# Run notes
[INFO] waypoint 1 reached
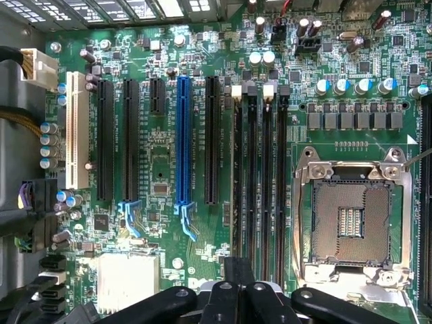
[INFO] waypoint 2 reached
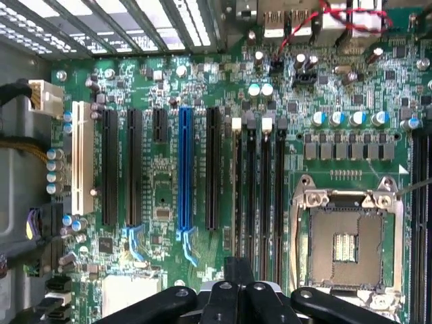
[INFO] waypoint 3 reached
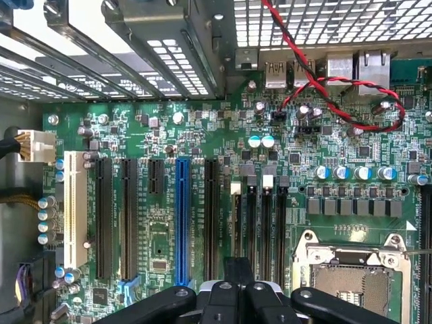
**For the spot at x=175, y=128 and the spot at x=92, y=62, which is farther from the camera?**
The spot at x=175, y=128

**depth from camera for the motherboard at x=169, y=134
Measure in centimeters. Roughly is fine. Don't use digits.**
Twenty centimetres

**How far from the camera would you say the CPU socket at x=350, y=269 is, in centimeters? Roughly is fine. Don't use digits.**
Eighteen centimetres

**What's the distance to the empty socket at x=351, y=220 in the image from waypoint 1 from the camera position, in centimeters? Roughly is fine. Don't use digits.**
Eighteen centimetres

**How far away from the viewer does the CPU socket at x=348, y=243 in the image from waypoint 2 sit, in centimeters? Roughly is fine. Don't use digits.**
Nineteen centimetres

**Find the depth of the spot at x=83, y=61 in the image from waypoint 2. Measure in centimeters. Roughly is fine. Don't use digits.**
Twenty-one centimetres

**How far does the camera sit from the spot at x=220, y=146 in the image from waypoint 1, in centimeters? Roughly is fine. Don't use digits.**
Nineteen centimetres

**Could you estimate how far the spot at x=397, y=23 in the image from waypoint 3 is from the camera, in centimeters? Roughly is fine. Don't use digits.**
Twelve centimetres

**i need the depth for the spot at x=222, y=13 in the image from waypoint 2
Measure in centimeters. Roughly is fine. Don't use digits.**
Seventeen centimetres

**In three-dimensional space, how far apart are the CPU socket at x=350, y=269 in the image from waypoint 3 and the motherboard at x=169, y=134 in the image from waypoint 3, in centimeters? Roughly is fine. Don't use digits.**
Sixteen centimetres

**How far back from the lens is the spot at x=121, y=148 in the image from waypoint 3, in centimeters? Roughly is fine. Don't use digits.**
Twenty centimetres

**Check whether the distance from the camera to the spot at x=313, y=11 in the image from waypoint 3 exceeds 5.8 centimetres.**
Yes

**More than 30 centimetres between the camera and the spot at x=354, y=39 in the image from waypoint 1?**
No

